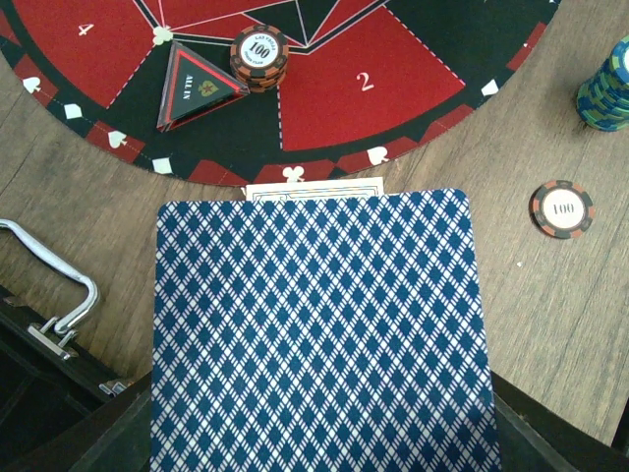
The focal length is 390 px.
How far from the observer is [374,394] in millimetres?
69

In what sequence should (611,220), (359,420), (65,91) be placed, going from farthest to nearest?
1. (65,91)
2. (611,220)
3. (359,420)

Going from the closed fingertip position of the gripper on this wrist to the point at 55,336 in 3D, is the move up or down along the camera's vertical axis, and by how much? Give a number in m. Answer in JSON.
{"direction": "down", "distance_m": 0.025}

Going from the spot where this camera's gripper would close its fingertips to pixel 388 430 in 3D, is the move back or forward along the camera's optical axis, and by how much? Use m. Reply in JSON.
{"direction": "back", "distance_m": 0.027}

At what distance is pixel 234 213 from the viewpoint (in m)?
0.074

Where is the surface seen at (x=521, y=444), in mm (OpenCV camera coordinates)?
(33, 34, 62)

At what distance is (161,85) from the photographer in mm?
283

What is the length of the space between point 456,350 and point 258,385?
36 mm

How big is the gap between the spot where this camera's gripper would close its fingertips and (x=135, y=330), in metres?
0.205

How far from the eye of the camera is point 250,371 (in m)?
0.070

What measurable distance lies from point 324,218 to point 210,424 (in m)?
0.042

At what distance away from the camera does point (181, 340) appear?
2.79 inches

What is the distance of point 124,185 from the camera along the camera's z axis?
274 mm

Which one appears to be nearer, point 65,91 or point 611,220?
point 611,220

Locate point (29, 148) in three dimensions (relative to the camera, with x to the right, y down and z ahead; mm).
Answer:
(-214, -67, 282)

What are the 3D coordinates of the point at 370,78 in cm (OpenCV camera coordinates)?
(3.7, -11.6, 27.7)

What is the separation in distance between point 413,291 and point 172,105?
255 mm

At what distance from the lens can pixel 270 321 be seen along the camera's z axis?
0.071m

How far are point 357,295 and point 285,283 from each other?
13 millimetres

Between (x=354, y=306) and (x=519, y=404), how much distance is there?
0.034 metres

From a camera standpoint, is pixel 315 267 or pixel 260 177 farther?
pixel 260 177

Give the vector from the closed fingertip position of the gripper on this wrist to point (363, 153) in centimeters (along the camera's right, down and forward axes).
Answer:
(3.0, -9.4, 17.2)

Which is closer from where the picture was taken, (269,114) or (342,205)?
(342,205)

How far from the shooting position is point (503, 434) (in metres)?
0.067

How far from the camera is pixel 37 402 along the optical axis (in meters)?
0.231

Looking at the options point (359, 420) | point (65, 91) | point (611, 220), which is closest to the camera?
point (359, 420)

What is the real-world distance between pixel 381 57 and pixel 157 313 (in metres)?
0.265
